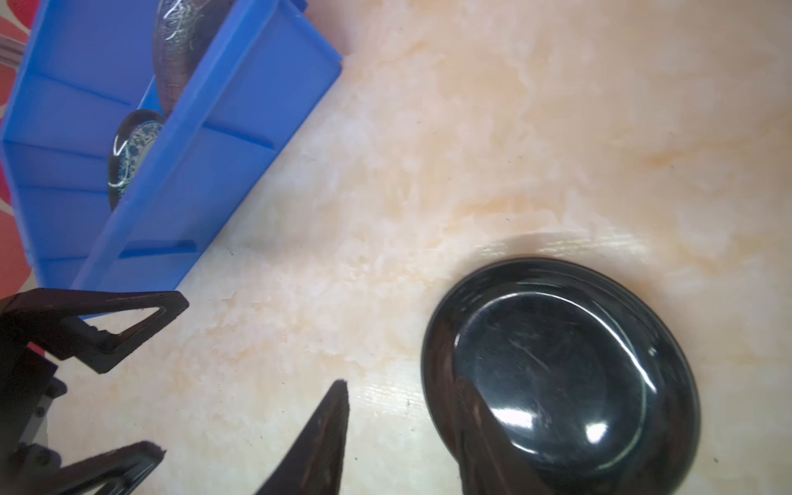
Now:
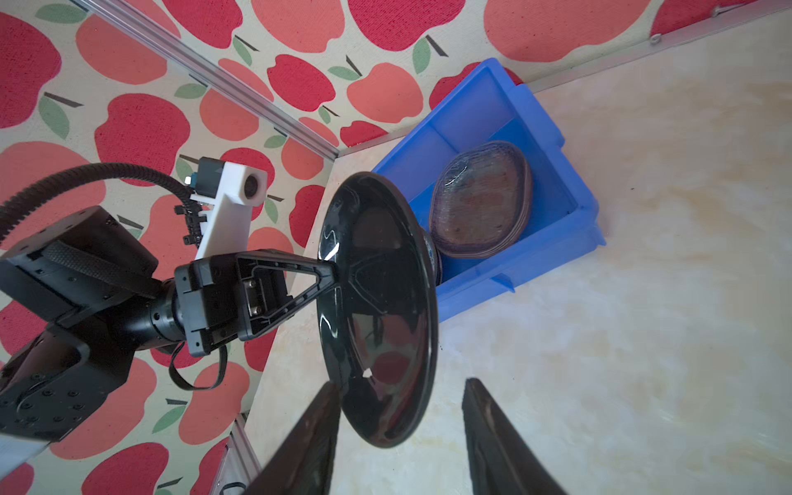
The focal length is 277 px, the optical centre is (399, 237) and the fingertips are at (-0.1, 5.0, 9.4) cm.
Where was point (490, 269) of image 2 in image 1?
[189, 105]
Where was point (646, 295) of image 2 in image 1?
[386, 104]
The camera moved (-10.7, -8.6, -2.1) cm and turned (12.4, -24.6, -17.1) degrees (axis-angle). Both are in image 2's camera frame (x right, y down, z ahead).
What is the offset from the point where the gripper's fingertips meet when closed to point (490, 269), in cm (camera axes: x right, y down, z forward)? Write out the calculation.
Same point in image 1: (189, 105)
Lens distortion: small
Corrected for the turn = (189, 105) rotated by (-12.4, 24.6, 17.1) degrees = (372, 160)
Shift in x = 372 - 490 = -118 px
Pixels from centre = 372 - 399 = -27 px
Depth = (focal length * move right - pixels from centre * move ahead) / shift = (277 * (-10.7) - (-27) * (-2.1)) / (-118) = (-2963.9 - 56.7) / (-118) = -3020.6 / (-118) = 25.6 cm
Right of the camera ≈ 8.4 cm
Down from the camera ≈ 2.8 cm
Offset = (right, down, depth) - fingertips = (8.4, 2.8, 25.6) - (-0.1, 5.0, 9.4) = (8.5, -2.2, 16.2) cm
Between the fingers? no
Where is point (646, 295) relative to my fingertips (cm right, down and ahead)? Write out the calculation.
Same point in image 1: (386, 104)
Lens distortion: small, but non-square pixels can throw off triangulation
Depth ≈ 24.5 cm
Right of the camera ≈ 21.8 cm
Down from the camera ≈ 4.9 cm
Offset = (right, down, depth) - fingertips = (21.8, 4.9, 24.5) - (-0.1, 5.0, 9.4) = (21.9, -0.1, 15.1) cm
Between the fingers? no
